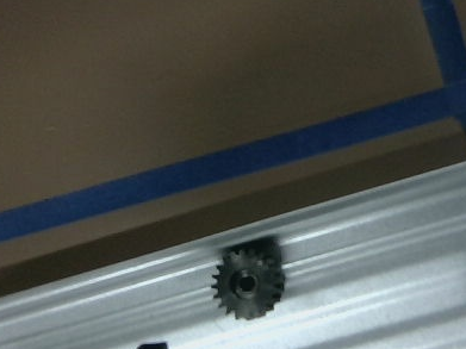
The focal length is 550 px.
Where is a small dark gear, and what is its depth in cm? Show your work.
Pixel: (248, 286)
Edge pixels: (218, 269), (279, 299)
Apparent size = √((279 − 218)² + (299 − 269)²) = 68 px
Physical size ≈ 2.1 cm
Distance from the camera = focal length × physical size / apparent size = 550 × 2.1 / 68 = 17.0 cm
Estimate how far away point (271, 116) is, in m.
0.184
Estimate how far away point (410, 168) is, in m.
0.180
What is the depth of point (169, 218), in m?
0.186
